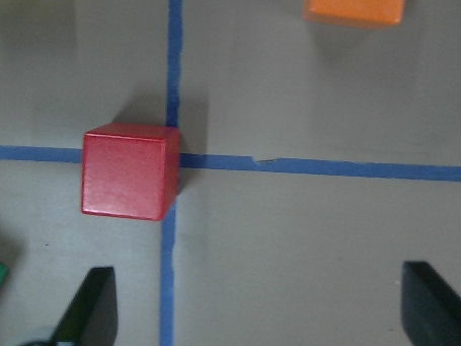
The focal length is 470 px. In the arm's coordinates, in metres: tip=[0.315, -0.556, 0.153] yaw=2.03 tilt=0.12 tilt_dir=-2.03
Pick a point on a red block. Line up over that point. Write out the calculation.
Red block: pixel (130, 160)
Spot straight below the gripper: (256, 185)
Gap right in the picture ≈ -0.071 m
Gap up in the picture ≈ 0.025 m
Picture right, in the arm's axes = (cos(yaw), sin(yaw)) = (cos(2.03), sin(2.03)) = (-0.443, 0.896)
Picture up, in the arm's axes = (-sin(yaw), cos(yaw)) = (-0.896, -0.443)
Move = gap right × picture right + gap up × picture up = -0.071 × (-0.443, 0.896) + 0.025 × (-0.896, -0.443) = (0.009, -0.075) m
Goal = tip + move = (0.315, -0.556) + (0.009, -0.075) = (0.324, -0.631) m
Length of the move = √(0.009² + (-0.075)²) = 0.076 m
Lined up before the move (within 0.02 m)? 0.076 ≥ 0.02, so no
